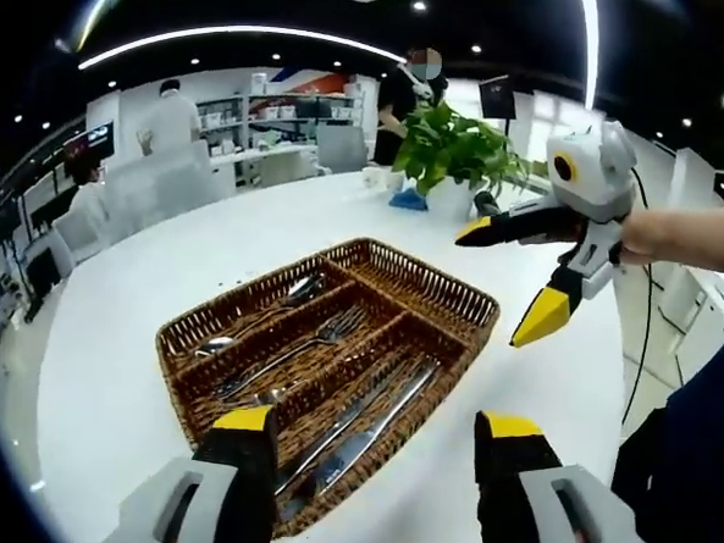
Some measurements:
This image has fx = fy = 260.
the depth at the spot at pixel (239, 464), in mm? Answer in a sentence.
The spot at pixel (239, 464) sits 60 mm from the camera.

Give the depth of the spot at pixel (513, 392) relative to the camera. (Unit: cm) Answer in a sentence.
In this image, the depth of the spot at pixel (513, 392) is roughly 22.9 cm.

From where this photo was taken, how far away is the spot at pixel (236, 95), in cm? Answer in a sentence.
The spot at pixel (236, 95) sits 299.6 cm from the camera.

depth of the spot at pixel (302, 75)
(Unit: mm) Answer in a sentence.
The z-distance from the camera to the spot at pixel (302, 75) is 3706 mm.

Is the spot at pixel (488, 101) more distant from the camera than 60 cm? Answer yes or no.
Yes.

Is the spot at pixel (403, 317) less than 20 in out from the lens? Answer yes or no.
Yes.

